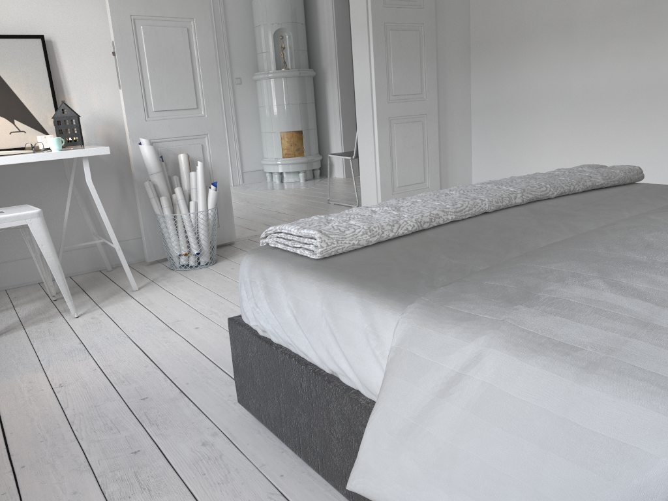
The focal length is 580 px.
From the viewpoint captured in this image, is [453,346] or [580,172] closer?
[453,346]

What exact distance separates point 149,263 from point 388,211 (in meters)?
2.50

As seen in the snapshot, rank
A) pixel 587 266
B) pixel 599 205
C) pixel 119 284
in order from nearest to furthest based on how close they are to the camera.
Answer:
pixel 587 266 → pixel 599 205 → pixel 119 284

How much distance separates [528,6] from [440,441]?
4.52 meters

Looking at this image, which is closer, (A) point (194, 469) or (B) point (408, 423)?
(B) point (408, 423)

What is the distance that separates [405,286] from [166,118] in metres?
2.85

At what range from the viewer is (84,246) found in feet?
11.7

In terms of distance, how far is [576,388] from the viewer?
76 centimetres

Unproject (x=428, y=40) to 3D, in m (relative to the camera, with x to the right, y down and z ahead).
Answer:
(0.78, -1.71, 4.76)

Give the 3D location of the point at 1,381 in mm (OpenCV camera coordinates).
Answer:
(-1224, 489, 2131)

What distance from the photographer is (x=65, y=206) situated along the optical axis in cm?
346

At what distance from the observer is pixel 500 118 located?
499 centimetres

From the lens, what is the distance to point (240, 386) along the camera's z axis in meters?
1.72

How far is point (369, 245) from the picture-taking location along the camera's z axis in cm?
148

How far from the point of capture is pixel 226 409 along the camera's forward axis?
1.81 metres

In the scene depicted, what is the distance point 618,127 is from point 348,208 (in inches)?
87.6

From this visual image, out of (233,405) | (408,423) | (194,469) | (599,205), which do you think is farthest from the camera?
(233,405)

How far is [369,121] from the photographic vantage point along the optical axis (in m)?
4.68

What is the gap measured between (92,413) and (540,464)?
153cm

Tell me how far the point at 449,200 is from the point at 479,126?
3.78 meters

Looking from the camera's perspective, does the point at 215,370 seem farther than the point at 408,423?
Yes

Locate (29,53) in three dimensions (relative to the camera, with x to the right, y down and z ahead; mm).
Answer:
(-1677, -1073, 3188)

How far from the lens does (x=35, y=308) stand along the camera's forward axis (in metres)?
2.96
